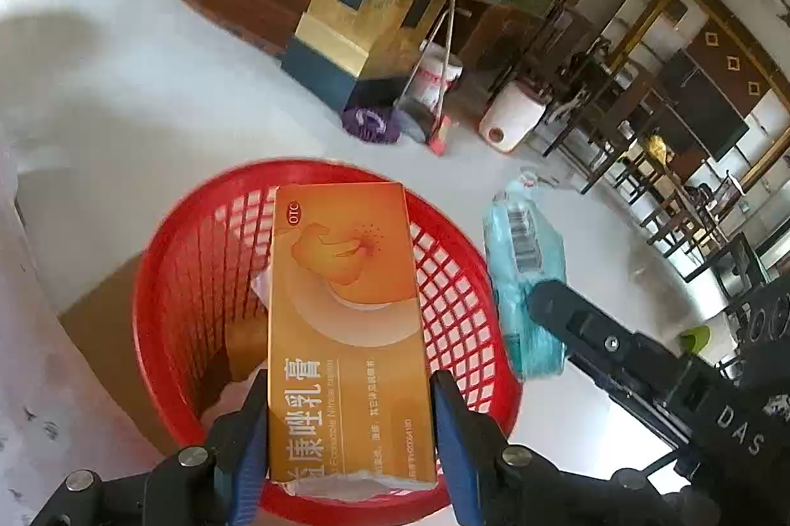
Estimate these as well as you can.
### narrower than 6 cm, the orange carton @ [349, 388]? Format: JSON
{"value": true}

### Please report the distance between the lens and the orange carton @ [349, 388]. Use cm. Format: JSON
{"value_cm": 10.5}

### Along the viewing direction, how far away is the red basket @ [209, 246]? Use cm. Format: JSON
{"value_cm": 21.0}

